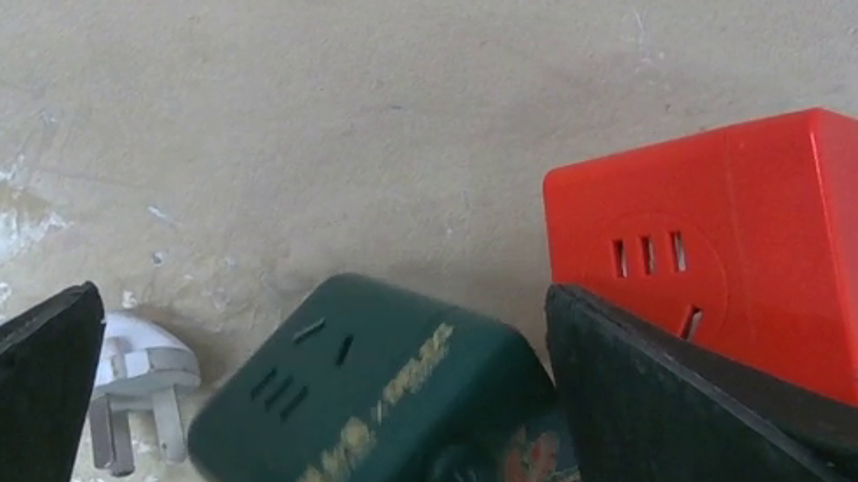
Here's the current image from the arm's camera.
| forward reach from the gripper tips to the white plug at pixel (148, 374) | 0.8 centimeters |
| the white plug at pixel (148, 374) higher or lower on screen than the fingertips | Lower |
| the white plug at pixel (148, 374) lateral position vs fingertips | Left 4.3 centimeters |
